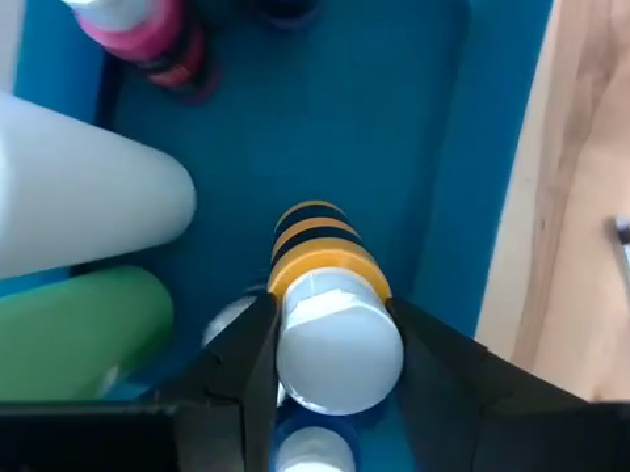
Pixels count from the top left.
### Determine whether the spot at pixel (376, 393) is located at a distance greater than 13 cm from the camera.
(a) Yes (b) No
(b) No

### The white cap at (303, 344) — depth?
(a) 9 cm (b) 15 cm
(a) 9 cm

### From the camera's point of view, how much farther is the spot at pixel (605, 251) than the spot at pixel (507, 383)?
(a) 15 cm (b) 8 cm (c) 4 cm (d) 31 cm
(a) 15 cm

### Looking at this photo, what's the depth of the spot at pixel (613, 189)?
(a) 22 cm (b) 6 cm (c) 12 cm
(a) 22 cm

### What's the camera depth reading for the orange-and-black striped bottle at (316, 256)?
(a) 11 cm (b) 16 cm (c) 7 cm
(a) 11 cm

